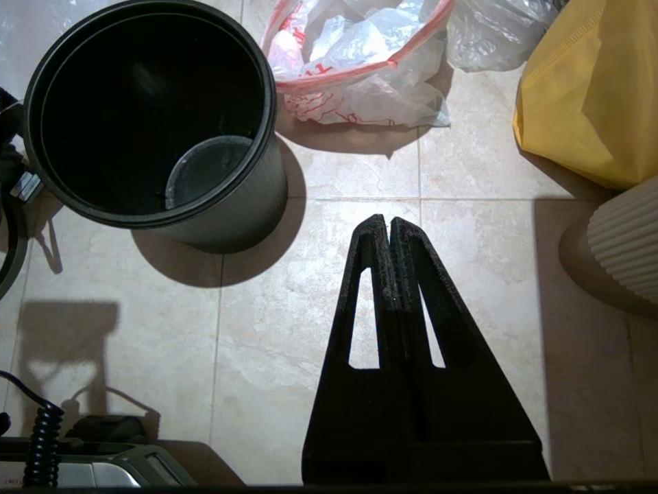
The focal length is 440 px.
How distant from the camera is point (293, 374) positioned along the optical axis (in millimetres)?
652

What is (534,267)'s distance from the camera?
25.94 inches

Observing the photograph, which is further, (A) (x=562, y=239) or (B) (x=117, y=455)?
(A) (x=562, y=239)

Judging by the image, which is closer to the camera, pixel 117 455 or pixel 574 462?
pixel 117 455

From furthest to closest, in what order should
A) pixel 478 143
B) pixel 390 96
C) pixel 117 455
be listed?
pixel 478 143 > pixel 390 96 > pixel 117 455

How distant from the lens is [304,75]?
0.538 metres

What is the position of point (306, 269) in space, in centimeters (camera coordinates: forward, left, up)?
(68.4, 3.6, -3.4)

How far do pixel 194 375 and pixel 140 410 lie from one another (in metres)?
0.093

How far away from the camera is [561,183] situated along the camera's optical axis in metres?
0.681

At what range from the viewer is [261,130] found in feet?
1.469

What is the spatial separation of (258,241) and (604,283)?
1.661 feet

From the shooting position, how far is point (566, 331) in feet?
2.090

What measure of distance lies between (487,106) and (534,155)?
113 mm

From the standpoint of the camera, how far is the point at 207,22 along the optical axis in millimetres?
485

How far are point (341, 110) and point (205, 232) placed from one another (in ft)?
0.867

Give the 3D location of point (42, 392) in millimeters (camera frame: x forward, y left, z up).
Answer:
(674, 430, -219)

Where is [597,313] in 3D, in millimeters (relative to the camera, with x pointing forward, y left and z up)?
(640, -408, -101)

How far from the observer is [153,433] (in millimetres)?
649

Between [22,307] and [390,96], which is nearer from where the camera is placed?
[390,96]

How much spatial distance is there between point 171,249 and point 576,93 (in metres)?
0.634

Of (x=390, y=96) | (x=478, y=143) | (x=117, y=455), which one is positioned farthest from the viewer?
(x=478, y=143)

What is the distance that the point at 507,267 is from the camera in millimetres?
662

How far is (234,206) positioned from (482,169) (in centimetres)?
41.3
